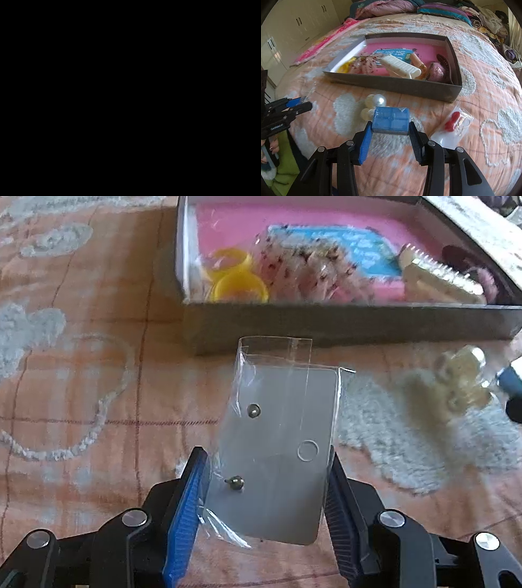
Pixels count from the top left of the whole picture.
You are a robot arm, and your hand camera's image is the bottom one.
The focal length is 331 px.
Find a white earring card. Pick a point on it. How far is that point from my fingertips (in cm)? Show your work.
Where the fingertips would meet: at (260, 463), depth ≈ 13.1 cm
White earring card: at (280, 454), depth ≈ 11.1 cm
Ahead = object depth − fingertip depth = 11.1 − 13.1 = -2.0 cm
Right of the fingertips ≈ 0.7 cm
Down from the fingertips ≈ -0.8 cm
Total distance = √(ahead² + right² + down²) = √((-2.0)² + 0.7² + (-0.8)²) = 2.3 cm
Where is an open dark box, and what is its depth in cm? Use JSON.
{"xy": [348, 328], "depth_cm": 19.6}
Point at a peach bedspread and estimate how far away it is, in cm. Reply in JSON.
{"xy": [48, 368], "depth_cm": 17.2}
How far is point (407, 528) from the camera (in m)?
0.070
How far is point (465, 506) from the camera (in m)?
0.154
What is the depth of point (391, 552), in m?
0.067
